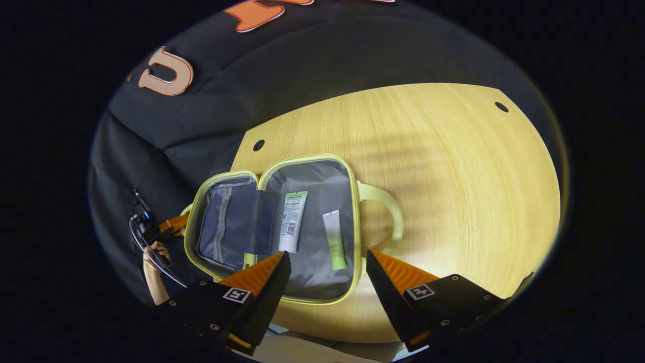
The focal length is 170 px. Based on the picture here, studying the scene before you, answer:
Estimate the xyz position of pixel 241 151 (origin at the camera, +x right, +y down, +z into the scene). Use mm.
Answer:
(-323, -156, 576)

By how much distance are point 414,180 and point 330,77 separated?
0.374m

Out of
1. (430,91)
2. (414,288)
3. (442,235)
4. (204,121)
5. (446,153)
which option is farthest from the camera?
(204,121)

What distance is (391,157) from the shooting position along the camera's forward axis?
0.318 m

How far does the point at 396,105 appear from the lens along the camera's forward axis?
1.172 ft

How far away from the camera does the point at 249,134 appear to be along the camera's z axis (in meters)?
0.602

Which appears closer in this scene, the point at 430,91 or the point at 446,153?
the point at 446,153

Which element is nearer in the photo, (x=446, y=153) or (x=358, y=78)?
(x=446, y=153)

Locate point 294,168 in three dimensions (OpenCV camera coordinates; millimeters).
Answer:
(-62, -43, 350)

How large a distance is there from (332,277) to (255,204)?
22.7cm

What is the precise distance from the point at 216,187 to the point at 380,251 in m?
0.469

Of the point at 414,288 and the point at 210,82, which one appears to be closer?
the point at 414,288

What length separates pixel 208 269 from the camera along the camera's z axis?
11.26 inches

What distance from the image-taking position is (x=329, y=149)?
39.5 centimetres

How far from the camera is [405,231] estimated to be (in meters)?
0.254

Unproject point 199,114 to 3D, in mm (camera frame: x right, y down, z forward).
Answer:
(-457, -301, 415)

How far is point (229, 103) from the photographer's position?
40.9cm

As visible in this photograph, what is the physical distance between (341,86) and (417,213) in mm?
430

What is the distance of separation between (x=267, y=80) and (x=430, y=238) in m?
0.572

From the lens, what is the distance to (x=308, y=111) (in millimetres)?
491

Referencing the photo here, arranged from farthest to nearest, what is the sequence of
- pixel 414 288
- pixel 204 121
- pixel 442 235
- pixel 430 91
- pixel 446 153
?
pixel 204 121 > pixel 430 91 > pixel 446 153 > pixel 442 235 > pixel 414 288

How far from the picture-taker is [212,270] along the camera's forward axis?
28.9cm

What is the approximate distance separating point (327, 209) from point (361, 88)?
410 millimetres
